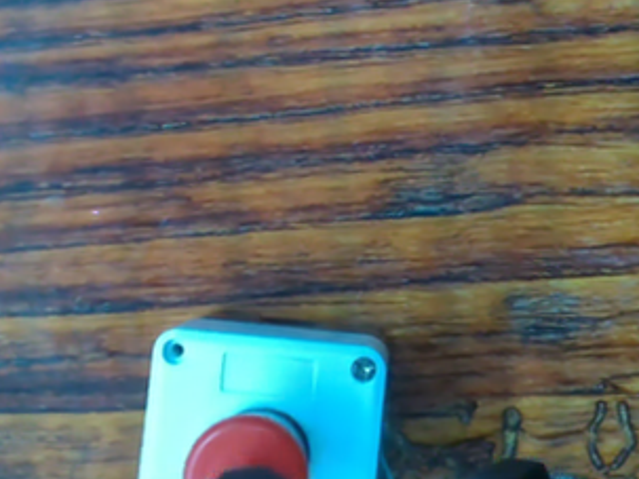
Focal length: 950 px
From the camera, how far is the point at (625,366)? 13.7 inches.
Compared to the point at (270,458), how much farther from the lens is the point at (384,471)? Something like 3.8 inches.
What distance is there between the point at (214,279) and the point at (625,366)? Close to 6.2 inches.
